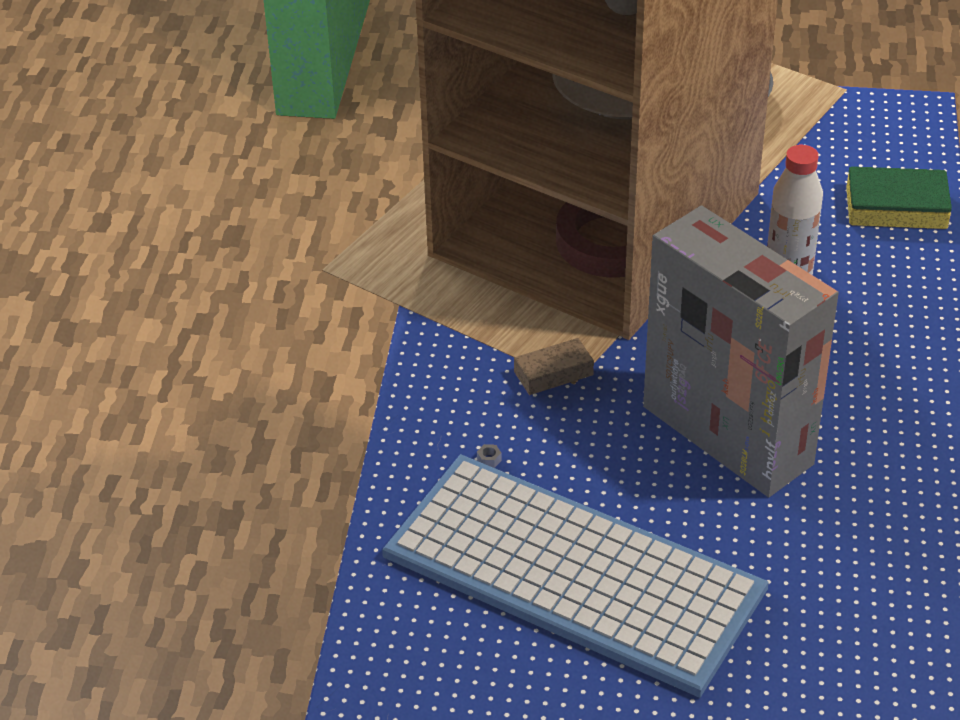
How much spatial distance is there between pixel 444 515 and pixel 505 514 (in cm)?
5.3

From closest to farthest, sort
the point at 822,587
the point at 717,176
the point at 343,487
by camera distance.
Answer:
the point at 822,587
the point at 717,176
the point at 343,487

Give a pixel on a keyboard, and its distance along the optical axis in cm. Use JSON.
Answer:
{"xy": [579, 573], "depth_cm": 165.7}

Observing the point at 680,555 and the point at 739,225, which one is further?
the point at 739,225

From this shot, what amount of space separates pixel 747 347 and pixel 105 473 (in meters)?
1.638

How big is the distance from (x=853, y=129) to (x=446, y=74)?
0.509 meters

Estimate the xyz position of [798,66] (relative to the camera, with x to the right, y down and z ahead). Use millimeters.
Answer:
(619, -570, 3827)

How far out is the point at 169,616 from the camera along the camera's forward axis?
285.4 cm

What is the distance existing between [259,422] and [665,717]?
1663 millimetres

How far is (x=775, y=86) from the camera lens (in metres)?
2.183

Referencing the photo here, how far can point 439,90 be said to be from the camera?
6.105ft

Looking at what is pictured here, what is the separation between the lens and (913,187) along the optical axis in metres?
2.005

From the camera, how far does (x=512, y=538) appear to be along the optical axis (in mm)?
1683

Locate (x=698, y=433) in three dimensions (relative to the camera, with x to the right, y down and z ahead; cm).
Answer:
(19.6, 6.6, 177.1)

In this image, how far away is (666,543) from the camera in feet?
5.512

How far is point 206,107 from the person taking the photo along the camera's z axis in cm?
376.4

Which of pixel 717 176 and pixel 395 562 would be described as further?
pixel 717 176

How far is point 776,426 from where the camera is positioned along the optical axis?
1.674 m
